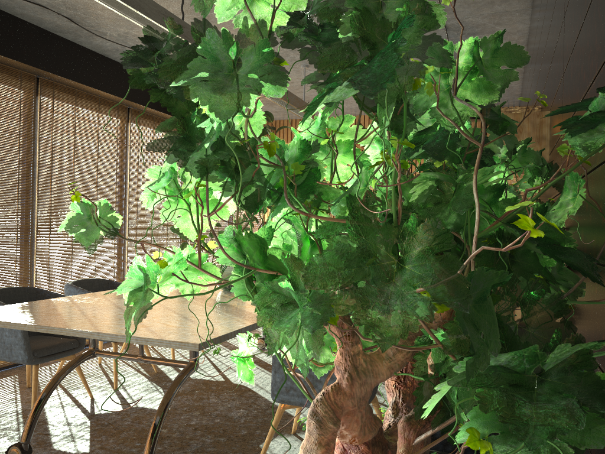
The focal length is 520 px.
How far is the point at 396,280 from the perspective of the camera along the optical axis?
1.24ft

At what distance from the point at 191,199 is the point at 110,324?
7.93 ft

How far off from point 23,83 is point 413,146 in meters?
5.94

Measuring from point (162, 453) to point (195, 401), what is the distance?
1.06 metres

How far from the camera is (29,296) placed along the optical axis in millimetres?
4620

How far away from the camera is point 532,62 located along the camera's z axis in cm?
442

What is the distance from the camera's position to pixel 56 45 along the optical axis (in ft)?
18.2

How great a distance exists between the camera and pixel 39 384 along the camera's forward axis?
16.0 ft

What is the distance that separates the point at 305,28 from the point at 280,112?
8409 mm

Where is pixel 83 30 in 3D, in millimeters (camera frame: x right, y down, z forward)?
(-2257, -2025, 5402)

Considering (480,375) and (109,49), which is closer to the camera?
(480,375)

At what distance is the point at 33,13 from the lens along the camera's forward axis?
500cm

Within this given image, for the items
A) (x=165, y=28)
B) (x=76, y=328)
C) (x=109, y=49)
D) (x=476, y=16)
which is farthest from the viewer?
(x=109, y=49)

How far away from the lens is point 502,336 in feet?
1.48

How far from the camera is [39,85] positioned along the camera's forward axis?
18.5 ft

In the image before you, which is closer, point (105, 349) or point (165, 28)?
point (165, 28)

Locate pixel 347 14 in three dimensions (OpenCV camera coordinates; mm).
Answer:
(48, -226, 557)

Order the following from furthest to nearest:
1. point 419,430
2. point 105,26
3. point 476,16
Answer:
1. point 105,26
2. point 476,16
3. point 419,430

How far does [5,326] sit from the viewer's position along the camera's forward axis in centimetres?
302

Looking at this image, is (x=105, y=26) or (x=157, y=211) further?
(x=157, y=211)

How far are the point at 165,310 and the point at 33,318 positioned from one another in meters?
0.79

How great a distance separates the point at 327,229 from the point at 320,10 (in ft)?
0.82

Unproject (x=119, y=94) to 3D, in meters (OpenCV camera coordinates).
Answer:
(-2.25, -1.63, 6.45)
